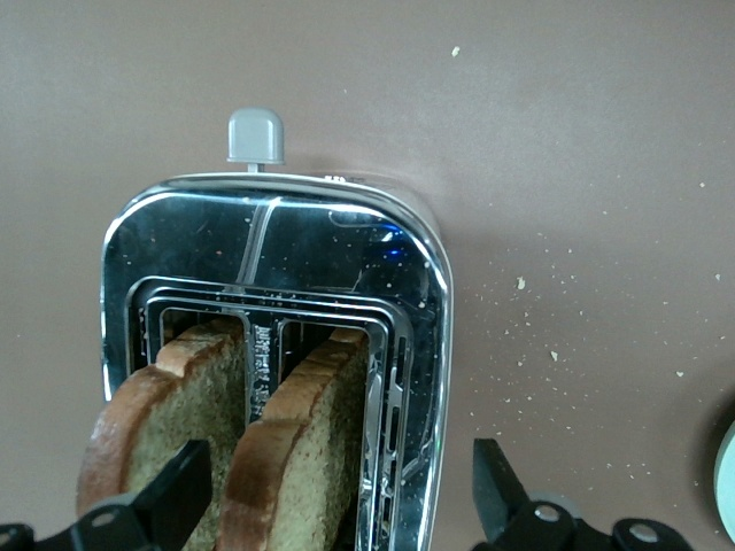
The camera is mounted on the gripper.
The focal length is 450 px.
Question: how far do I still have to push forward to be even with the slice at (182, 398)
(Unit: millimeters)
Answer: Approx. 11 millimeters.

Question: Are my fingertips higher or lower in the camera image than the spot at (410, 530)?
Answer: Higher.

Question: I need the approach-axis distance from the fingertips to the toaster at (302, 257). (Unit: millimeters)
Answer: Approx. 13 millimeters.

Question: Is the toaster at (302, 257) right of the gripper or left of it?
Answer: Left.

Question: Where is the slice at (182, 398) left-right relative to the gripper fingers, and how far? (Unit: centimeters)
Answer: Left 6.4 centimeters.

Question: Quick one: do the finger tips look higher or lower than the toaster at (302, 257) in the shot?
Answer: Lower.

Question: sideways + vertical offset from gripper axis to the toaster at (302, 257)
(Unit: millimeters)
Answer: Left 16 millimeters, up 70 millimeters.

